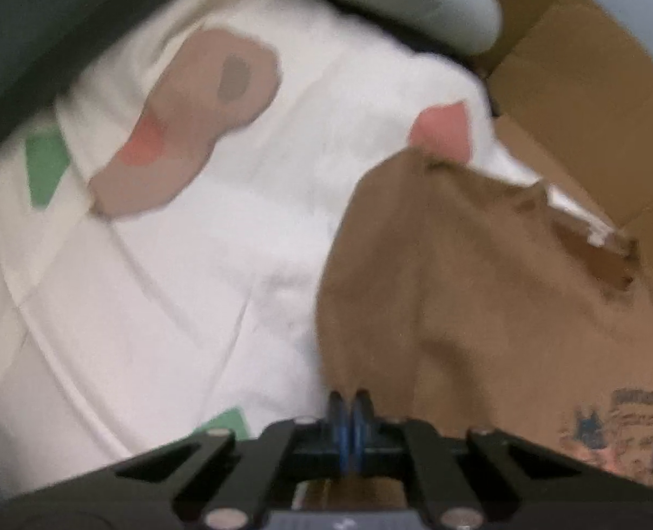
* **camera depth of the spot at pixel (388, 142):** 9.9 inches.
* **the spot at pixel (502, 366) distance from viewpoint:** 9.4 inches.
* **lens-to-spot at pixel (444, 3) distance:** 10.3 inches.
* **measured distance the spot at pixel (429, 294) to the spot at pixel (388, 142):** 3.9 inches.
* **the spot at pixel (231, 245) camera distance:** 8.4 inches.
